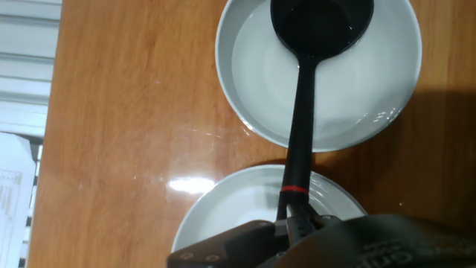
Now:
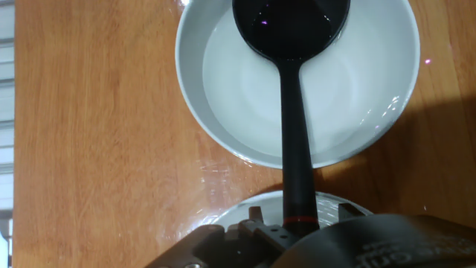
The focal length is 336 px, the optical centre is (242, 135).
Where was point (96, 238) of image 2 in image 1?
[114, 175]
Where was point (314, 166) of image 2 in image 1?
[313, 150]
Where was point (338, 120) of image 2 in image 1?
[339, 115]
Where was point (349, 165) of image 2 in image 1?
[340, 154]
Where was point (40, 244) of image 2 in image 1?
[64, 171]
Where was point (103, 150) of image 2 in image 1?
[132, 101]
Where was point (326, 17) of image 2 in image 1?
[350, 27]
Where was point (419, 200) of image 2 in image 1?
[390, 194]
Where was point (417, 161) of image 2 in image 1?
[396, 162]
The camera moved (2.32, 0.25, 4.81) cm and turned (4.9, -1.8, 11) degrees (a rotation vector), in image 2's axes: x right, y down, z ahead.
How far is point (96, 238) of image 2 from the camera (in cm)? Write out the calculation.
In image 1: (114, 175)
Lens distortion: small
Corrected for the turn = (114, 175) rotated by (-4.9, 1.8, -11) degrees = (137, 227)
Shift in x = 137 - 96 = 41 px
Pixels from centre = 137 - 242 = -105 px
Depth = (focal length * move right - pixels from centre * move ahead) / shift = (336 * 2.32 - (-105) * 4.81) / 41 = (779.52 - (-505.05)) / 41 = 1284.57 / 41 = 31.3 cm
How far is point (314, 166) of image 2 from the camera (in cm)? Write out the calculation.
In image 1: (313, 150)
Lens distortion: small
Corrected for the turn = (313, 150) rotated by (-4.9, 1.8, -11) degrees = (329, 164)
Shift in x = 329 - 314 = 15 px
Pixels from centre = 329 - 242 = 87 px
Depth = (focal length * move right - pixels from centre * move ahead) / shift = (336 * 2.32 - 87 * 4.81) / 15 = (779.52 - 418.47) / 15 = 361.05 / 15 = 24.1 cm
